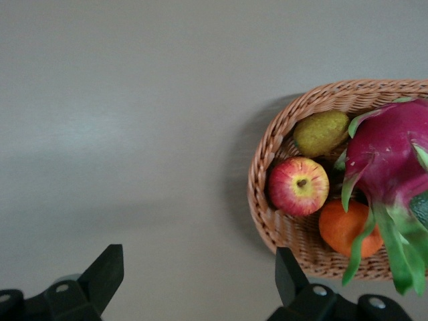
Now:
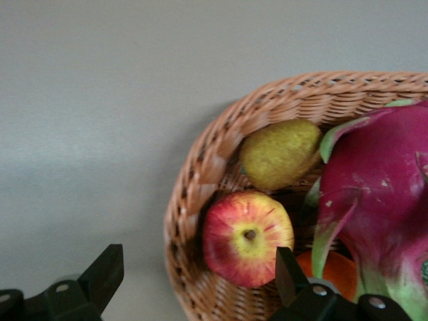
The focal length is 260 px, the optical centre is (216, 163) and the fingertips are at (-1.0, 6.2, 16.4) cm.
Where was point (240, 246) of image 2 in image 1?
[296, 189]
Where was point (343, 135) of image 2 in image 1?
[363, 121]
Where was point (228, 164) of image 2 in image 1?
[283, 140]
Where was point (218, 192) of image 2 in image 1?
[274, 159]
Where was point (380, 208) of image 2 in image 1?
[385, 164]
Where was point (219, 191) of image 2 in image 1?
[275, 158]
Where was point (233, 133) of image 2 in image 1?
[292, 119]
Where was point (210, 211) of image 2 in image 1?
[276, 169]
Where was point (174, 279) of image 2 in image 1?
[254, 210]
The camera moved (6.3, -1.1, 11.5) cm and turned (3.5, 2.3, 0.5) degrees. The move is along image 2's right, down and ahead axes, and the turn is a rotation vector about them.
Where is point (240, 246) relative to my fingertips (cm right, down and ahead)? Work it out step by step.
Match in image 1: (296, 189)
Lens distortion: small
Without the rotation = (296, 189) rotated by (-3.5, -2.3, -0.5) degrees = (286, 204)
Parallax in x = 286 - 240 = 46 px
Pixels from centre = 286 - 216 = 70 px
Depth = (focal length * move right - pixels from centre * move ahead) / parallax = (260 * 6.3 - 70 * 11.5) / 46 = (1638 - 805) / 46 = 833 / 46 = 18.1 cm
Right of the camera = (x - centre x) * depth / focal length = (240 - 216) * 18.1 / 260 = 1.7 cm
Down from the camera = (y - centre y) * depth / focal length = (246 - 163) * 18.1 / 260 = 5.8 cm
From the fingertips = (right, down, depth) - fingertips = (1.7, 5.8, 18.1) - (-1.0, 6.2, 16.4) = (2.7, -0.4, 1.7) cm
Between the fingers? no
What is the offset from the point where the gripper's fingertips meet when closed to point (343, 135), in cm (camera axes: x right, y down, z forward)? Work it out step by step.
Match in image 1: (363, 121)
Lens distortion: small
Without the rotation = (363, 121) rotated by (-3.5, -2.3, -0.5) degrees = (348, 137)
Parallax in x = 348 - 343 = 5 px, too small to triangulate
Estimated depth ~ 19.4 cm
Right of the camera = (x - centre x) * depth / focal length = (343 - 216) * 19.4 / 260 = 9.5 cm
Down from the camera = (y - centre y) * depth / focal length = (135 - 163) * 19.4 / 260 = -2.1 cm
From the fingertips = (right, down, depth) - fingertips = (9.5, -2.1, 19.4) - (-1.0, 6.2, 16.4) = (10.5, -8.3, 3.0) cm
Between the fingers? no
